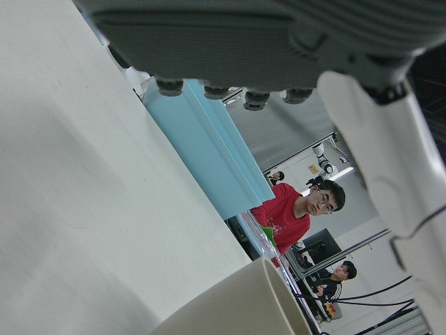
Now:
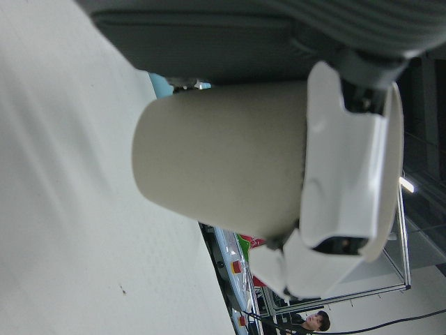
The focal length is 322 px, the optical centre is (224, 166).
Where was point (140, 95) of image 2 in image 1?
[166, 157]
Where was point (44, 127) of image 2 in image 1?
[142, 244]
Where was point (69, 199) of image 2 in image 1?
[175, 290]
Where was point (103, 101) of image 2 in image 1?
[154, 187]
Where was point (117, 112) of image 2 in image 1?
[163, 189]
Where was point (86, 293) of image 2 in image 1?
out of view
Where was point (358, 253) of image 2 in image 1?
on the gripper
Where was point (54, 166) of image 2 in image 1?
[159, 271]
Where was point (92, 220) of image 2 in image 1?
[191, 296]
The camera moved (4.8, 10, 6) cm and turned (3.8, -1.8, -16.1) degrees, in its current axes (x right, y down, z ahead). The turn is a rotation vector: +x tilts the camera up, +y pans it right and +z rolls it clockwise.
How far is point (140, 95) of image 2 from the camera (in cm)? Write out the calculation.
Match in image 1: (166, 157)
Lens distortion: small
Without the rotation = (166, 157) rotated by (-3.8, 1.8, 16.1) degrees = (178, 164)
Parallax in y = 164 - 95 = 69 px
Pixels from centre = 164 - 166 = -2 px
Depth = (focal length · move down - pixels from centre · move ahead) / parallax = (322 · 10 - (-2) · 6) / 69 = (3220 - (-12)) / 69 = 3232 / 69 = 46.8 cm
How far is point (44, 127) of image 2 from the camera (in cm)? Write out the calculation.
Match in image 1: (142, 244)
Lens distortion: small
Without the rotation = (142, 244) rotated by (-3.8, 1.8, 16.1) degrees = (130, 241)
Parallax in y = 241 - 127 = 114 px
Pixels from centre = 241 - 166 = 75 px
Depth = (focal length · move down - pixels from centre · move ahead) / parallax = (322 · 10 - 75 · 6) / 114 = (3220 - 450) / 114 = 2770 / 114 = 24.3 cm
